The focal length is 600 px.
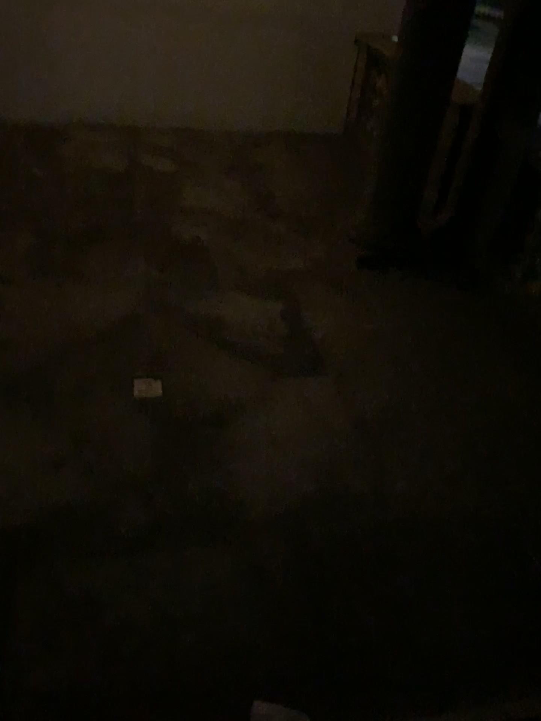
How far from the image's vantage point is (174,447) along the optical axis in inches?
106

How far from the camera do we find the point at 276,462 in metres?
2.69

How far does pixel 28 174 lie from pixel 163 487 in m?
3.52

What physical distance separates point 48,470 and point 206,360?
3.39 feet

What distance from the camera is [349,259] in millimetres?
4359

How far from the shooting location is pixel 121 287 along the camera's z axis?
3738 millimetres

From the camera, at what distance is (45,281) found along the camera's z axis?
371 cm

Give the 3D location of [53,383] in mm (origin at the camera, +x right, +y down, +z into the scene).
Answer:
(-1070, 150, 2953)

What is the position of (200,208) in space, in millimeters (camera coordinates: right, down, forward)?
(-557, -1159, 4781)

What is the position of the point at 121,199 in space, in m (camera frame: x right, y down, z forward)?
(-1.18, -1.22, 4.74)

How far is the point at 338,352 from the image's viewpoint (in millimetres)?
3414

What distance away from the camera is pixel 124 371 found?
10.1ft

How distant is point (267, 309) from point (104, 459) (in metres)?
1.50

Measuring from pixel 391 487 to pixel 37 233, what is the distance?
3031 millimetres

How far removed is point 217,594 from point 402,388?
1551 millimetres

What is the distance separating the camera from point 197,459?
2.66m

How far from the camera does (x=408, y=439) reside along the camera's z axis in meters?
2.90
